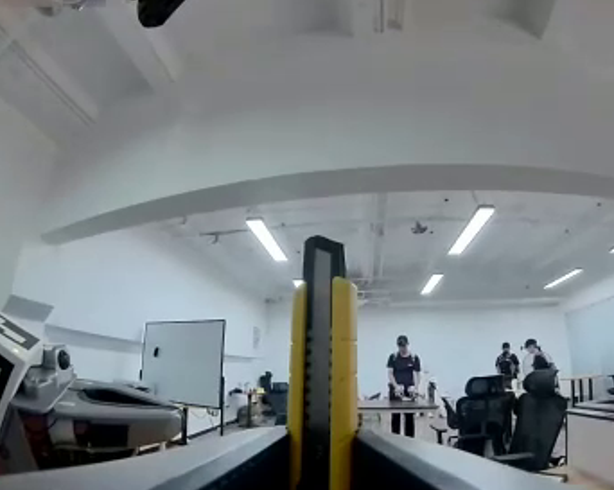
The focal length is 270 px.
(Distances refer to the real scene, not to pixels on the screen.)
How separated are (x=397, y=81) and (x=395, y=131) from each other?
0.458m

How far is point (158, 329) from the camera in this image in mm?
2967

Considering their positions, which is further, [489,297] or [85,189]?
[489,297]

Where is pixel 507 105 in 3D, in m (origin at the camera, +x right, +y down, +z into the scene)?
(1.159, -0.900, 1.363)

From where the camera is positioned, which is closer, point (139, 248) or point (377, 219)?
point (139, 248)

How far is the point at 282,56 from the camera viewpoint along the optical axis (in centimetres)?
187.8

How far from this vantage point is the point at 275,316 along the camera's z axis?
7.064 m

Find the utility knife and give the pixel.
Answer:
(324,428)

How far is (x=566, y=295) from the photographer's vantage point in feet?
16.571

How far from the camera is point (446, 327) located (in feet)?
18.872

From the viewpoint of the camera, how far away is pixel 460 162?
1.236 meters

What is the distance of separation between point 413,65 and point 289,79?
0.800 metres

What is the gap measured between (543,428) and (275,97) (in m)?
2.663

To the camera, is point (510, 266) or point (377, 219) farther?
point (510, 266)

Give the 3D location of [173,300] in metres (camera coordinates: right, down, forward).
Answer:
(-2.085, 0.796, 3.952)

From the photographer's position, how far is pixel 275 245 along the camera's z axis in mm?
3901

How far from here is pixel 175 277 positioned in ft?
13.424

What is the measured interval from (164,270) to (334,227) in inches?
109.27
